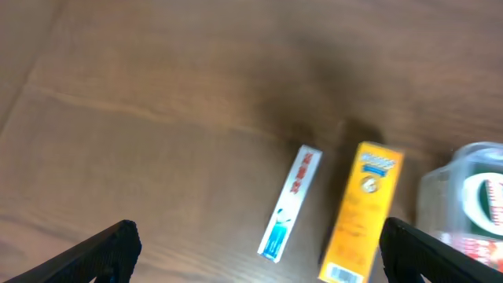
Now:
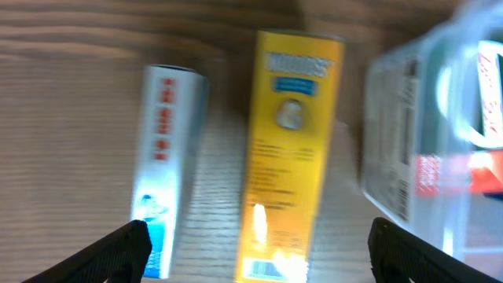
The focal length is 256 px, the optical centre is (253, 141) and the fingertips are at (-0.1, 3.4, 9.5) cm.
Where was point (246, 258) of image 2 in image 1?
[329, 263]
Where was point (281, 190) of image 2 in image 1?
[358, 225]
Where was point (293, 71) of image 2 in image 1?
[375, 162]
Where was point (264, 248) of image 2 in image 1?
[341, 259]
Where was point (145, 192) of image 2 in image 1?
[281, 207]
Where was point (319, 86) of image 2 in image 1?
[388, 172]
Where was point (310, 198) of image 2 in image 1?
[374, 233]
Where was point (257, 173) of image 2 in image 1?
[345, 211]
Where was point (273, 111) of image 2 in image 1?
[359, 180]
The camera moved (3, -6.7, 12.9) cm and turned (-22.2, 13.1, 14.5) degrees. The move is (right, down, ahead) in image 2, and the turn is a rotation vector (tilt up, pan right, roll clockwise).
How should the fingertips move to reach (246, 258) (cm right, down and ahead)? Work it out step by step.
Same point in image 1: (329, 263)
Lens distortion: small
With the camera's turn undone = (329, 263) rotated by (22.2, -13.1, -14.5) degrees = (277, 141)
Disparity in y = 141 - 258 = -117 px
Pixels from centre = 141 - 141 = 0 px
Depth = (focal length * move down - pixels from centre * move ahead) / disparity = (256 * (-6.7) - 0 * 12.9) / (-117) = (-1715.2 - 0) / (-117) = -1715.2 / (-117) = 14.7 cm
Right of the camera = (x - centre x) * depth / focal length = (246 - 253) * 14.7 / 256 = -0.4 cm
Down from the camera = (y - centre y) * depth / focal length = (258 - 141) * 14.7 / 256 = 6.7 cm
From the fingertips = (right, down, depth) - fingertips = (-0.4, 6.7, 14.7) - (-0.1, 3.4, 9.5) = (-0.3, 3.3, 5.2) cm
Between the fingers? no
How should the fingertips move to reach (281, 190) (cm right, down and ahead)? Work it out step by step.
Same point in image 1: (358, 225)
Lens distortion: small
With the camera's turn undone = (358, 225) rotated by (22.2, -13.1, -14.5) degrees = (296, 103)
Disparity in y = 103 - 190 = -87 px
Pixels from centre = 103 - 141 = -38 px
Depth = (focal length * move down - pixels from centre * move ahead) / disparity = (256 * (-6.7) - (-38) * 12.9) / (-87) = (-1715.2 - (-490.2)) / (-87) = -1225 / (-87) = 14.1 cm
Right of the camera = (x - centre x) * depth / focal length = (281 - 253) * 14.1 / 256 = 1.5 cm
Down from the camera = (y - centre y) * depth / focal length = (190 - 141) * 14.1 / 256 = 2.7 cm
From the fingertips = (right, down, depth) - fingertips = (1.5, 2.7, 14.1) - (-0.1, 3.4, 9.5) = (1.6, -0.7, 4.6) cm
Between the fingers? no
